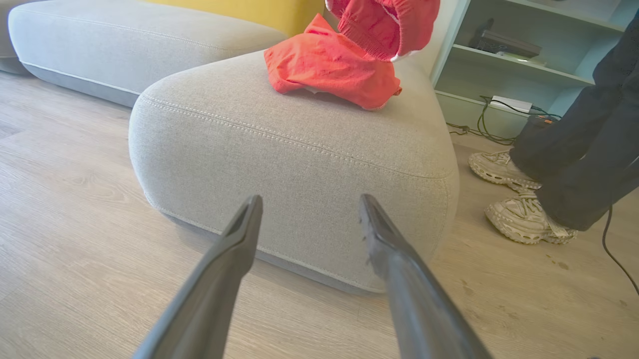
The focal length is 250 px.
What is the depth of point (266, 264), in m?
0.559
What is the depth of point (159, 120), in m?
0.385
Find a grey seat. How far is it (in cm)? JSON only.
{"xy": [299, 149], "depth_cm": 34.0}
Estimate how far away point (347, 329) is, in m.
0.472
